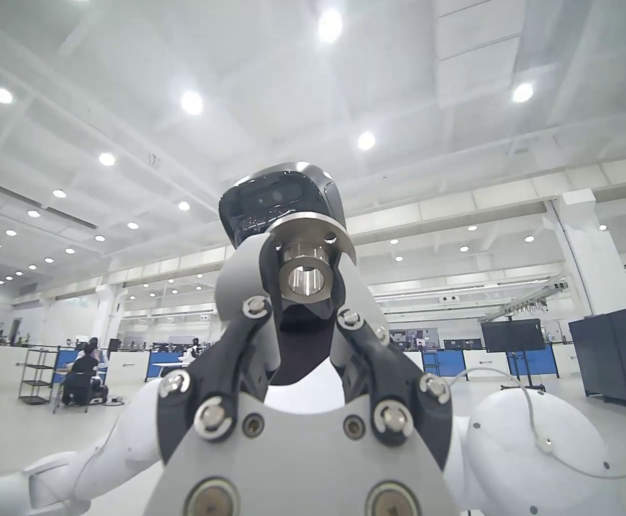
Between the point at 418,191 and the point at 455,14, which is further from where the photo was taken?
the point at 418,191

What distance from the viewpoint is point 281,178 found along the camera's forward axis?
0.277 m

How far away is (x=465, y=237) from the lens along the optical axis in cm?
647.1

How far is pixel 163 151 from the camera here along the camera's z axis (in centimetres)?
450.8

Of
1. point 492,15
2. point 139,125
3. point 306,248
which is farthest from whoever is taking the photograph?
point 139,125

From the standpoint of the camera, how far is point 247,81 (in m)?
3.701

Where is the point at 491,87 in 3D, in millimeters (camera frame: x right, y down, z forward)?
(3005, -2868, 3843)

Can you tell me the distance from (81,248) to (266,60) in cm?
764.4

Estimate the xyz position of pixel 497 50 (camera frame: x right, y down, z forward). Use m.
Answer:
(2.816, -3.157, 3.378)

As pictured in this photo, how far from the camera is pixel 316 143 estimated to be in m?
4.688

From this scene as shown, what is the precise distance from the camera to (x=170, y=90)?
12.044 feet

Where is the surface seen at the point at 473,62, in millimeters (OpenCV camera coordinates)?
(2515, -3055, 3548)

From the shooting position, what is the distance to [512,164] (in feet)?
16.913

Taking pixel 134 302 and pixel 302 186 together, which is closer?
pixel 302 186

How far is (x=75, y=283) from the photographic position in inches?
267.64

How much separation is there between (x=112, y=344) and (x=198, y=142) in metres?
6.182

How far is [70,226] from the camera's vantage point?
5902 mm

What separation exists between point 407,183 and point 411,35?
2.858m

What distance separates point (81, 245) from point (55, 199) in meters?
1.861

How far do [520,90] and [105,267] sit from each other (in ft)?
36.572

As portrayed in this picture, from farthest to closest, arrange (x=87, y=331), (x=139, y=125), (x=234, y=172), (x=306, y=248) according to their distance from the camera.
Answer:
(x=87, y=331) → (x=234, y=172) → (x=139, y=125) → (x=306, y=248)

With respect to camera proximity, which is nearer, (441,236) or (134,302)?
(441,236)

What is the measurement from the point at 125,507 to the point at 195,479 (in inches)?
69.35
